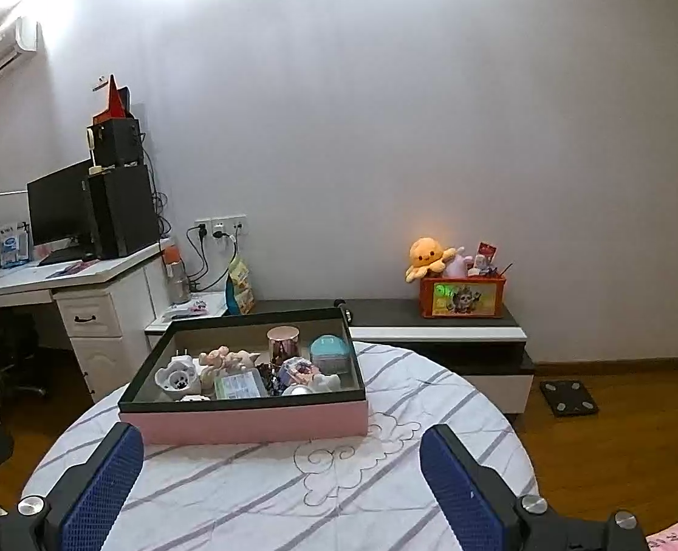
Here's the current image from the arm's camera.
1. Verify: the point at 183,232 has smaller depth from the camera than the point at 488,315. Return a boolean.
false
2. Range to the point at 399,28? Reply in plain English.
Along the camera's viewing axis, the point at 399,28 is 1.3 meters out.
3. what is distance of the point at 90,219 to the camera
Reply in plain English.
The distance between the lens and the point at 90,219 is 1.3 meters.
